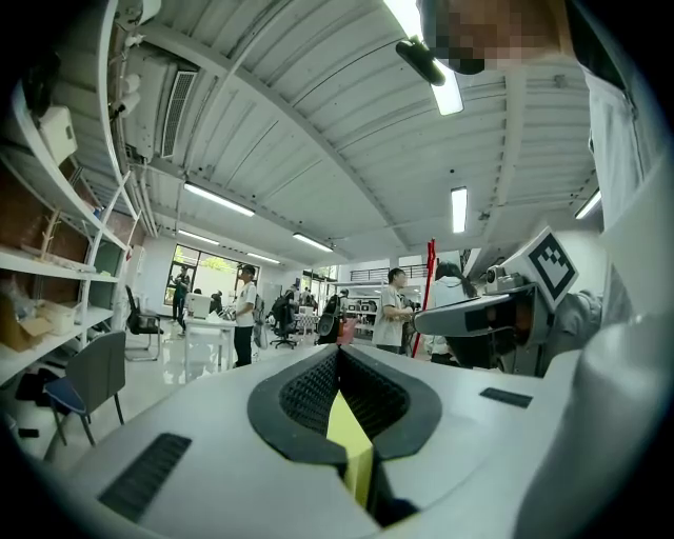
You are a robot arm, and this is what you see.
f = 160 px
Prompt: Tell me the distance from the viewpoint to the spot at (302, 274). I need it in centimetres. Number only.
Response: 590.6

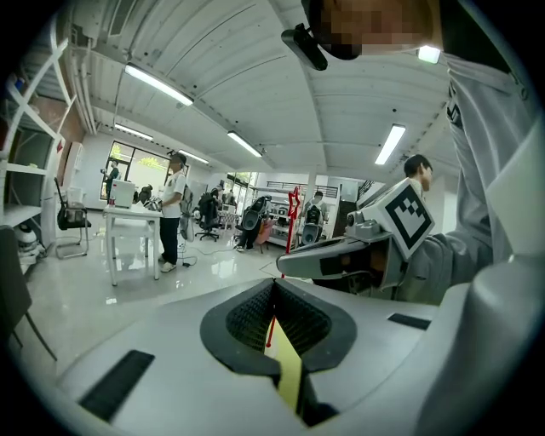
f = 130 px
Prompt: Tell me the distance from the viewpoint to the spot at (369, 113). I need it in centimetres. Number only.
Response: 152.8

